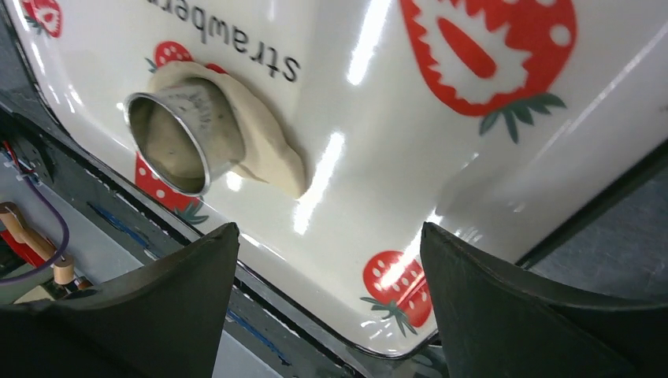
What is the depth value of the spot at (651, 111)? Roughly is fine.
That's 0.10 meters.
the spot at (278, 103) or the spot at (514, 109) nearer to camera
Should be the spot at (514, 109).
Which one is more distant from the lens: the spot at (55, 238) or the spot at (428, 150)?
It's the spot at (55, 238).
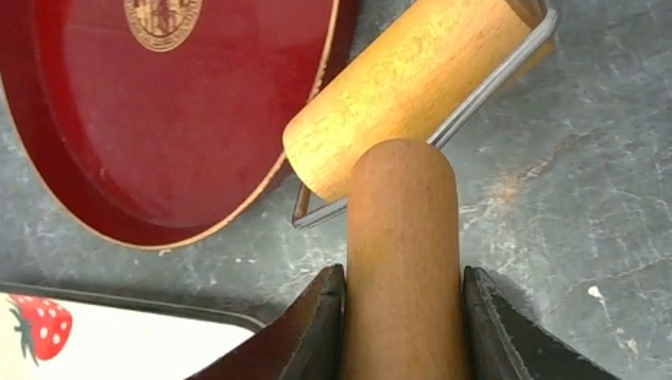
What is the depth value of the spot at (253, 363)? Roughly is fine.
That's 0.09 meters.
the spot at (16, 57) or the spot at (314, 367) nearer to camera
Should be the spot at (314, 367).
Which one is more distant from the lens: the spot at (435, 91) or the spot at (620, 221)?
It's the spot at (620, 221).
